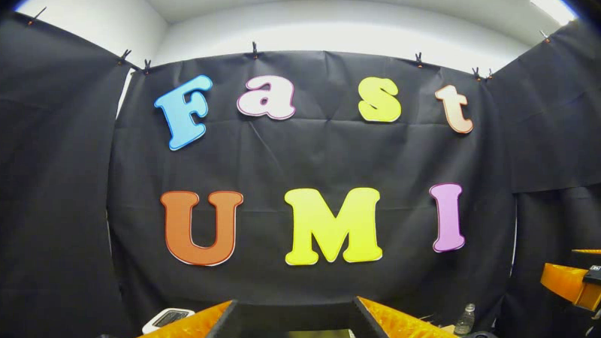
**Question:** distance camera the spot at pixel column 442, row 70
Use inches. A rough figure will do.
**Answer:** approximately 39 inches

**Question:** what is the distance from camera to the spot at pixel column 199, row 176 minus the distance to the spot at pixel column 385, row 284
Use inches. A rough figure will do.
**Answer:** approximately 5 inches

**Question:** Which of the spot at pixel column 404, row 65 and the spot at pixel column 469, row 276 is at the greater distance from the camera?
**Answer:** the spot at pixel column 404, row 65

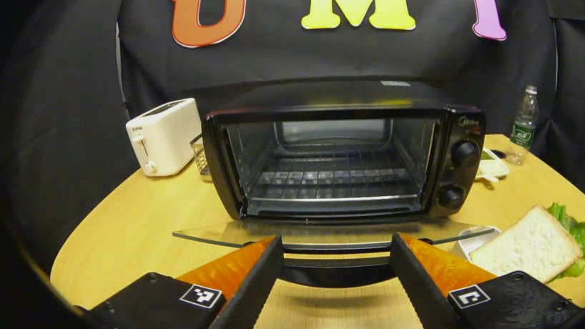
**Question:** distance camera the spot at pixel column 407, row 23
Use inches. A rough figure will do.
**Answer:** approximately 19 inches

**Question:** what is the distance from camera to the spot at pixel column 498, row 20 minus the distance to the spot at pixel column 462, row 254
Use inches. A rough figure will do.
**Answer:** approximately 7 inches

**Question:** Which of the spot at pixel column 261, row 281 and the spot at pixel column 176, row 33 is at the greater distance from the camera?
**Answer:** the spot at pixel column 176, row 33

